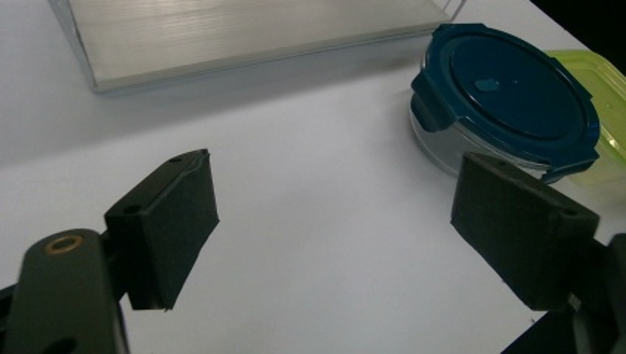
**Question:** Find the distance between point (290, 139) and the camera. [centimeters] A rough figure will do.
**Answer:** roughly 26 centimeters

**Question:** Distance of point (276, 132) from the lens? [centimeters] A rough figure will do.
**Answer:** roughly 27 centimeters

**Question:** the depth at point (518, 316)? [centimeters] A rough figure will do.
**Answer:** roughly 23 centimeters

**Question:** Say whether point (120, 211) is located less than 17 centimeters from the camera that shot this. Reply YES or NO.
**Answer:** YES

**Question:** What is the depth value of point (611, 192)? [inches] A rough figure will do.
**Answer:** roughly 13 inches

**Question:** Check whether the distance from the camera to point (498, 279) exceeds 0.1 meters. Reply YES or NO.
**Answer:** YES

